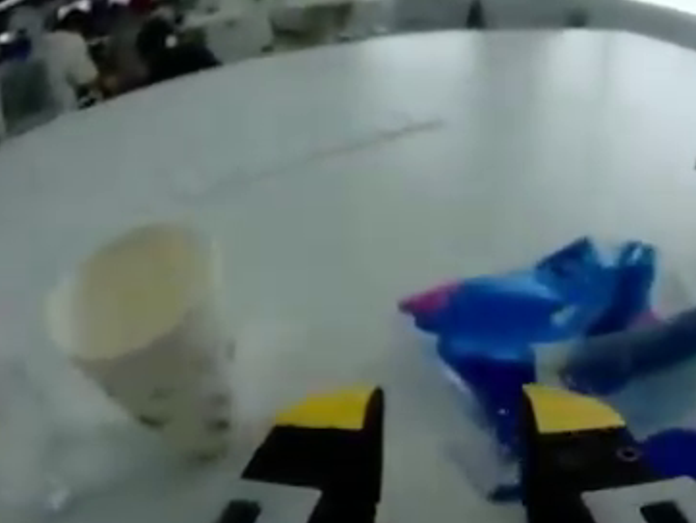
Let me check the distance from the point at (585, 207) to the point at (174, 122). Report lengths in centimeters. 52.6 centimeters
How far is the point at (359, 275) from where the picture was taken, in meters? 0.242 meters
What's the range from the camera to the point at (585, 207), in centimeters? 27.1 centimeters
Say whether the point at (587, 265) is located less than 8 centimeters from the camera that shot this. No
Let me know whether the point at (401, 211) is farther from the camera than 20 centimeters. Yes
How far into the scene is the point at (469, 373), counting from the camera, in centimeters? 14.6 centimeters
